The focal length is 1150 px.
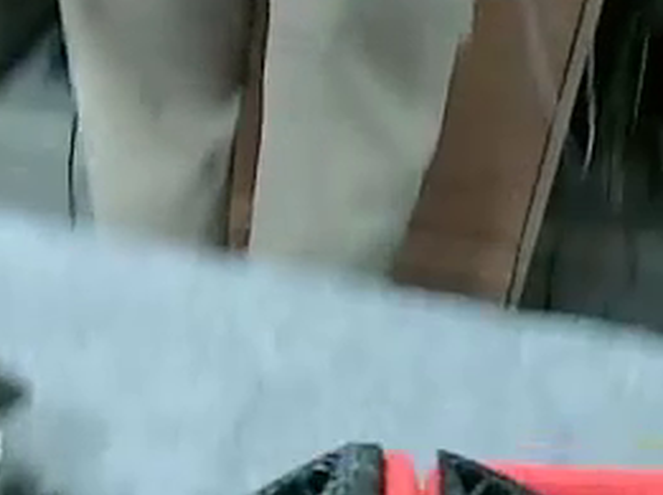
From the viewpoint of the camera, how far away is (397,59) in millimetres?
836

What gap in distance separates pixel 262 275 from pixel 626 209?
112.4 centimetres

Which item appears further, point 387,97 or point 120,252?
point 387,97

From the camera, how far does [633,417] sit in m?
0.547

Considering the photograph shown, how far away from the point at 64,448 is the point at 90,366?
0.050 meters

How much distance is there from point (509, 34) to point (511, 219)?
0.222 m

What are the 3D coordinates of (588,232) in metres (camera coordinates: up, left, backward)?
(0.022, -0.362, -1.612)

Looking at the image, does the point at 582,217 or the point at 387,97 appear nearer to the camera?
the point at 387,97

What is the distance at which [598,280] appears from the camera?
1546mm

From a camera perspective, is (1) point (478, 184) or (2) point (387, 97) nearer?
(2) point (387, 97)

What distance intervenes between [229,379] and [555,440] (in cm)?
16.0

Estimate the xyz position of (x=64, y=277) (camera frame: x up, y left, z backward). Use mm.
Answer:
(-16, 139, -625)

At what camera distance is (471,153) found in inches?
46.29

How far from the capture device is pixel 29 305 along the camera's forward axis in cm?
61.0

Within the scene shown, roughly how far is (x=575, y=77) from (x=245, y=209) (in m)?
0.344

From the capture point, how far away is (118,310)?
0.606 metres

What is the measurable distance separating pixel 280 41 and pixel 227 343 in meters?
0.328

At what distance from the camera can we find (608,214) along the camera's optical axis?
1.638 meters

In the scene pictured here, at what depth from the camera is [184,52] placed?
0.876m

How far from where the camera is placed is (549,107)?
112.3cm

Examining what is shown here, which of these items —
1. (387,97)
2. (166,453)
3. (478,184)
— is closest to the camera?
(166,453)

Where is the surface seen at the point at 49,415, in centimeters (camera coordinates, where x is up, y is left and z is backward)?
(-7.8, 13.1, -55.5)

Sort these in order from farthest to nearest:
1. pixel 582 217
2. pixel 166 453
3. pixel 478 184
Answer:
pixel 582 217
pixel 478 184
pixel 166 453
